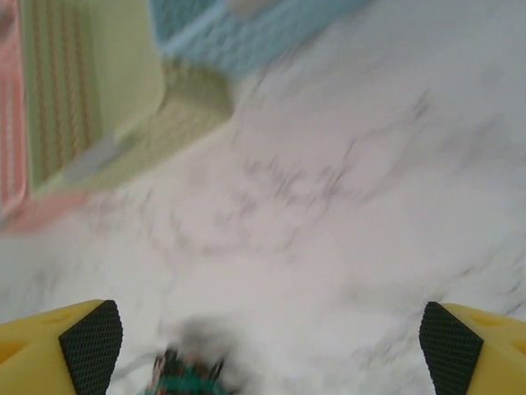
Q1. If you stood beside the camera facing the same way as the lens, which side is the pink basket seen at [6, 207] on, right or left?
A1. Left

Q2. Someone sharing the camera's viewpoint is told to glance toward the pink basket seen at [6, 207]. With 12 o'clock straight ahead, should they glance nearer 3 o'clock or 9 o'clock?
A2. 9 o'clock

